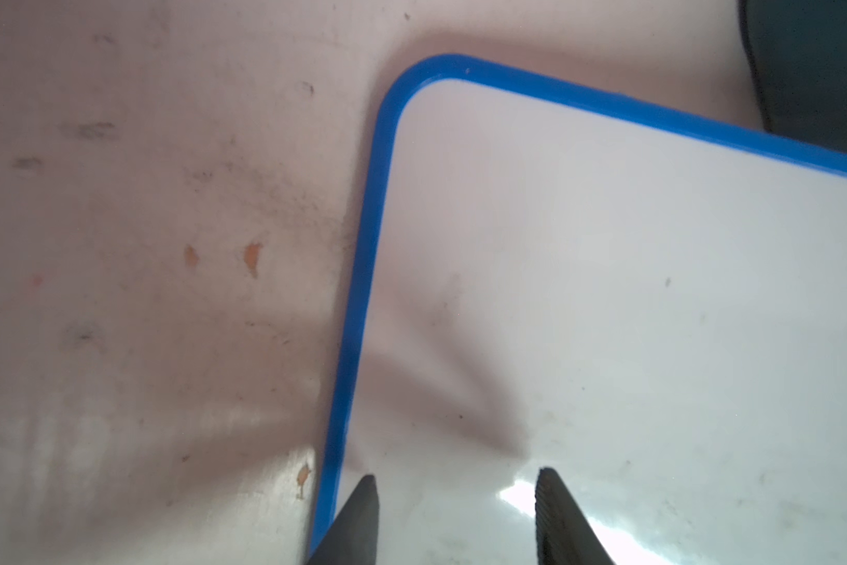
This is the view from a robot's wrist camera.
[request] The blue-rimmed whiteboard at <645, 289> is on the left or the right of the end effector?
1) right
2) left
[reply] 1
[request] The blue-rimmed whiteboard at <645, 289>: how far in front of the fingers, along the direction the hand points?
1) 0.015 m
2) 0.004 m
3) 0.008 m
4) 0.028 m
[reply] 4
[request] In the wrist cam, what up/down offset separates the end effector's pointing axis from the blue-rimmed whiteboard at <645, 289>?
1) down 0.046 m
2) up 0.046 m
[reply] 2
